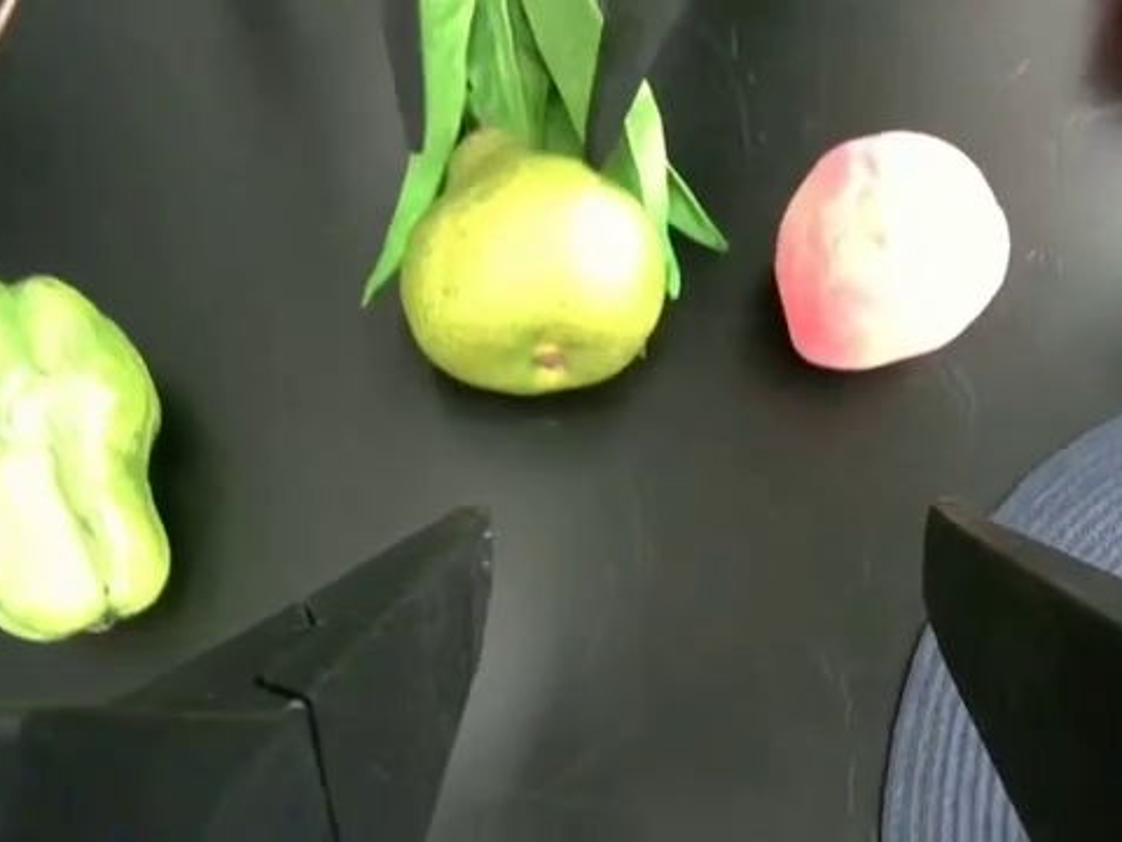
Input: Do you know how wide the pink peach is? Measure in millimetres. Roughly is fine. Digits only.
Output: 77
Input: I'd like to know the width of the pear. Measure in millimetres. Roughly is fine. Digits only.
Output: 76
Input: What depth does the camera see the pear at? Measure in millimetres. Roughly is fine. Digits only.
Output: 211
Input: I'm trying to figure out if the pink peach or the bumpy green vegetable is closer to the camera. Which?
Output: bumpy green vegetable
